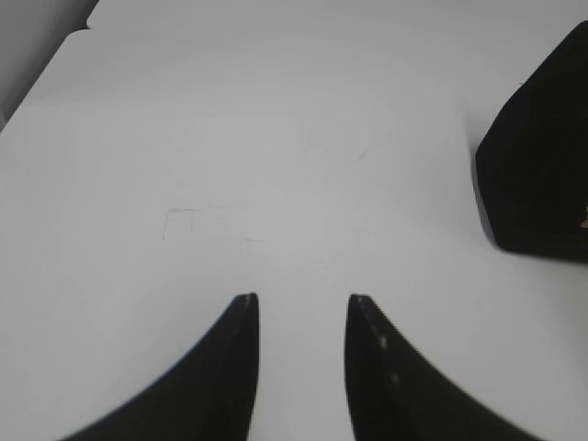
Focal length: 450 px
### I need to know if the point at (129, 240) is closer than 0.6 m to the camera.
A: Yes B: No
A

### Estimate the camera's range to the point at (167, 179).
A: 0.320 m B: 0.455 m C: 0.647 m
B

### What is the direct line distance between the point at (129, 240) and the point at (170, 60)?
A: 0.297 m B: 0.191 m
A

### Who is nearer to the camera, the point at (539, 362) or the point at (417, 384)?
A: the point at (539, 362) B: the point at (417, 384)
B

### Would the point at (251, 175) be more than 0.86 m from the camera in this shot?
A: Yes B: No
B

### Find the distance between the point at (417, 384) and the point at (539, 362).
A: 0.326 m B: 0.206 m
A

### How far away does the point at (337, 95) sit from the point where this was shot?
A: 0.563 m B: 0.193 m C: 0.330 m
A

